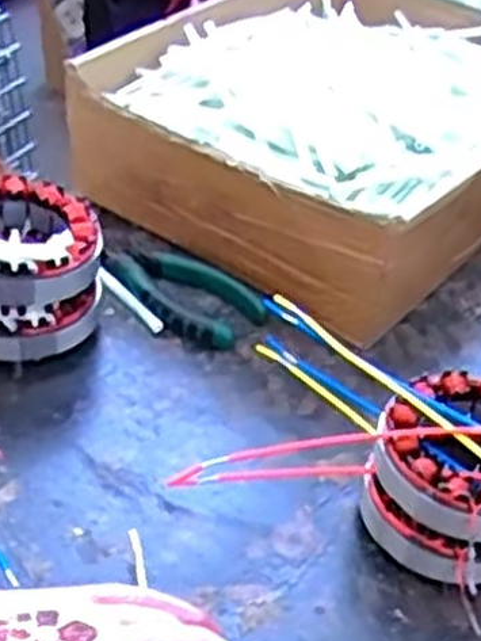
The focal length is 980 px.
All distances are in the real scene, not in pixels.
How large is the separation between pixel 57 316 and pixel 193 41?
229 millimetres

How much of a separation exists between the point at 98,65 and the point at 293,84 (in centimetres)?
12.2

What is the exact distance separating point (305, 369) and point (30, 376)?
146 millimetres

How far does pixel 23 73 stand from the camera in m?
1.379

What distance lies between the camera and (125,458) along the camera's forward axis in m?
0.492

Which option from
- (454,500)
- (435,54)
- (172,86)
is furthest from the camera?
(435,54)

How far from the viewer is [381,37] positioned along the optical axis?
2.484ft

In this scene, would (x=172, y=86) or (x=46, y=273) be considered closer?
(x=46, y=273)

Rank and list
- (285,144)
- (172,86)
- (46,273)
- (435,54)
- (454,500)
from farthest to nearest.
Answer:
(435,54) → (172,86) → (285,144) → (46,273) → (454,500)

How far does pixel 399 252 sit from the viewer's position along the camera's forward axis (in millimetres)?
535

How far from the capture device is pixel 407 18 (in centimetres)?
77.3

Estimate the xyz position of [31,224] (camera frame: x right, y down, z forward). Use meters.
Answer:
(-0.113, -0.052, 0.553)

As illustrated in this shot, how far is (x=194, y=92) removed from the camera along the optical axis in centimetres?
61.3

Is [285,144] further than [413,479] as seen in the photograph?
Yes

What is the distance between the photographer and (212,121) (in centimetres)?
60.7

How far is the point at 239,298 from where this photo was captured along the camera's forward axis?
1.953ft

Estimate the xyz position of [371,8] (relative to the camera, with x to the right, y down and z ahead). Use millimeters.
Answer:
(103, -242, 776)

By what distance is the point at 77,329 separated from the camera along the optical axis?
53.3 cm

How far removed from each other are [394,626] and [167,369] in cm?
19.5

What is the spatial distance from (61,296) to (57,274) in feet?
0.046

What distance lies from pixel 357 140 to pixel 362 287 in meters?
0.091

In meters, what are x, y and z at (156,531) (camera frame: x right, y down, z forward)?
(-0.039, 0.099, 0.457)

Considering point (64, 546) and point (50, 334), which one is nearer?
point (64, 546)
